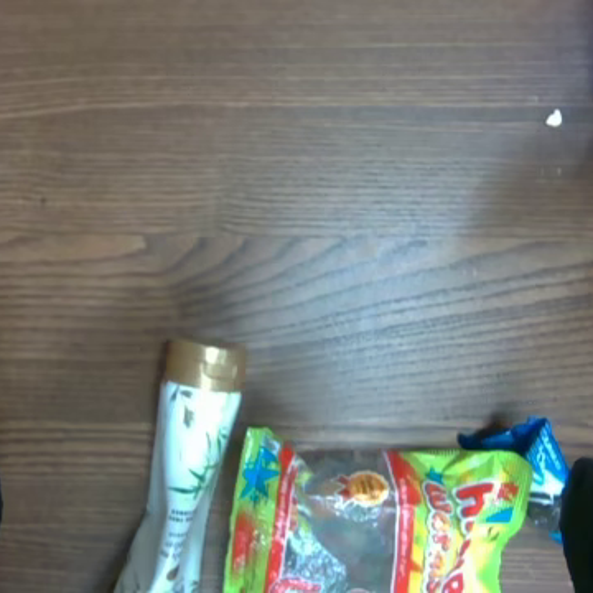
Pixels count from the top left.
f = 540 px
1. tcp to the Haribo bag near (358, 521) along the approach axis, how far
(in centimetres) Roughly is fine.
In the pointing direction, the distance still to close between the jaws and the Haribo bag near (358, 521) is 15cm.
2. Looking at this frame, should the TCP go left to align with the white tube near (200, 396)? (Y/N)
Y
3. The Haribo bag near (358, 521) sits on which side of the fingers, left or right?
To bring the tool in line with the Haribo bag near (358, 521), nudge it right.
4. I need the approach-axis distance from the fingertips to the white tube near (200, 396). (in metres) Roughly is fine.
The approach depth from the fingertips to the white tube near (200, 396) is about 0.17m.
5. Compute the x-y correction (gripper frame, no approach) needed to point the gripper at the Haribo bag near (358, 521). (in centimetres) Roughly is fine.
The in-plane displacement from the gripper axis to the Haribo bag near (358, 521) amounts to 5cm right and 18cm down.
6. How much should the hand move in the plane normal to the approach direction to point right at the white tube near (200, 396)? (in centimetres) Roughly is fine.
The in-plane displacement from the gripper axis to the white tube near (200, 396) amounts to 4cm left and 11cm down.
